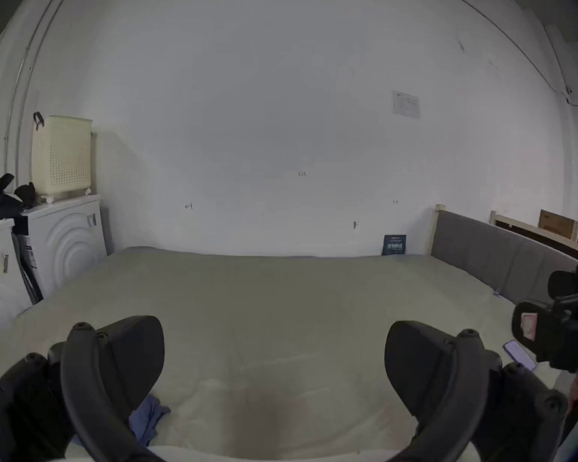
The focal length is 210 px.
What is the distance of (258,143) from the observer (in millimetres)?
1077

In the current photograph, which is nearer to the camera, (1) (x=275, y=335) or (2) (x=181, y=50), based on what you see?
(1) (x=275, y=335)

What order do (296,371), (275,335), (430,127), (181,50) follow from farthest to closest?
1. (430,127)
2. (181,50)
3. (275,335)
4. (296,371)

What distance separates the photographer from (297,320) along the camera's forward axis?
0.640 m

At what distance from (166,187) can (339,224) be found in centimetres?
104.0

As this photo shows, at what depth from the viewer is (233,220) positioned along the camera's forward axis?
117.0 centimetres

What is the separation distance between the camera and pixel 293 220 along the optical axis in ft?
3.934

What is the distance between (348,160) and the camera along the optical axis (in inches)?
44.70

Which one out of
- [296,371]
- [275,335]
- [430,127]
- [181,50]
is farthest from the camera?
[430,127]

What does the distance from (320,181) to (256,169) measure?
361 millimetres

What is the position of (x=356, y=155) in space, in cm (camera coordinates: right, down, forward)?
(39.2, -42.6, 113.2)

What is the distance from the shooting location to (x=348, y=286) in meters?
0.871

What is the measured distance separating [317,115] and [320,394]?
47.66 inches

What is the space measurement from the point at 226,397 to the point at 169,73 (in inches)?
60.10

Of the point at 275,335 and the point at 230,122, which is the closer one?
the point at 275,335

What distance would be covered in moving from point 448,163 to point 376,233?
76.0 centimetres

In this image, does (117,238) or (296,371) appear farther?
(117,238)

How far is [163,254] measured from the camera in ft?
3.447

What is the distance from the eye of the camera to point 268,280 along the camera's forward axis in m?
0.895

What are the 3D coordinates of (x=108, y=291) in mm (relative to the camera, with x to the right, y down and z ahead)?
(-703, 246, 613)

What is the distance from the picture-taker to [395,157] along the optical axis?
1.146 m

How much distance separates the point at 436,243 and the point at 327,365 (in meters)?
1.161

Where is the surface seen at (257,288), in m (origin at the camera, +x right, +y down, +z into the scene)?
(-0.123, 0.231, 0.820)
